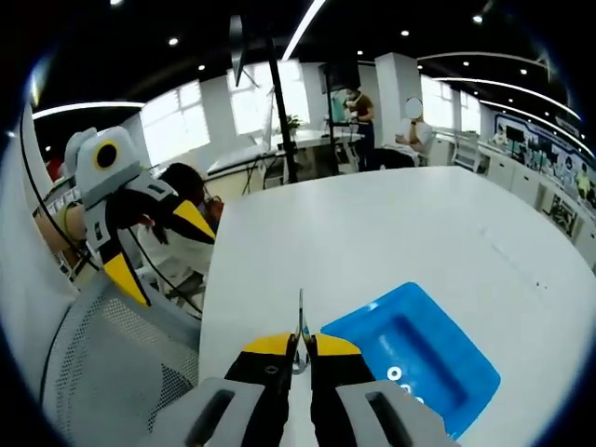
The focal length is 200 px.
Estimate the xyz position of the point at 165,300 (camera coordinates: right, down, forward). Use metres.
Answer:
(-0.181, 0.083, 0.207)

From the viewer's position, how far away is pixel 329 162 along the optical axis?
8.417ft

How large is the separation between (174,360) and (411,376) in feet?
0.94

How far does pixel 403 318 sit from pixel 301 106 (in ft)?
14.30

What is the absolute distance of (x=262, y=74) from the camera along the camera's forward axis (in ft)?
9.55

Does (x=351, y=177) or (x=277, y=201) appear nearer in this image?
(x=277, y=201)

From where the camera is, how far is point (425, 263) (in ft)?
0.93

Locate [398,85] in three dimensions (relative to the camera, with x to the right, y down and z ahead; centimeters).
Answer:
(171.4, -269.7, 236.5)

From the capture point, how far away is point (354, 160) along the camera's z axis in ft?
6.81

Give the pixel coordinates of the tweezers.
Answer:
(302, 317)

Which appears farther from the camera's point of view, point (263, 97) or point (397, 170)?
point (263, 97)

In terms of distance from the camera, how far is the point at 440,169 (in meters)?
0.71

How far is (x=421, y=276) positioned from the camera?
26.3 cm

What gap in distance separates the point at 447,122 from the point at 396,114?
94.95 inches

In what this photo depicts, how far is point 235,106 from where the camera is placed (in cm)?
317.8

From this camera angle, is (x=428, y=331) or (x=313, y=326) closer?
(x=428, y=331)

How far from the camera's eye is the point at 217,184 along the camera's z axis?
3562 millimetres

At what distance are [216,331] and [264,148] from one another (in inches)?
27.10
